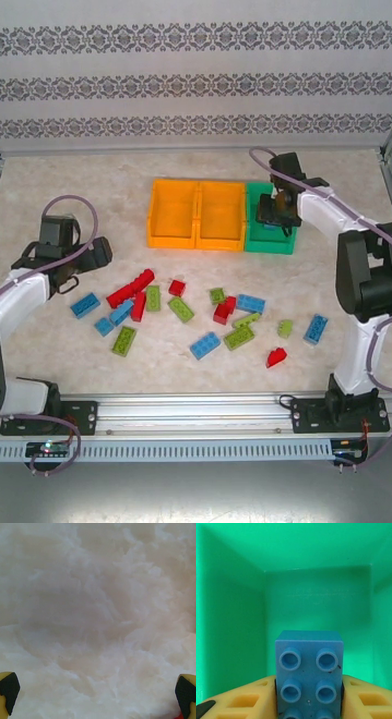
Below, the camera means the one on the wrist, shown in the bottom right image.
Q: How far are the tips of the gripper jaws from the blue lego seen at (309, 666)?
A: 0.024 metres in a straight line.
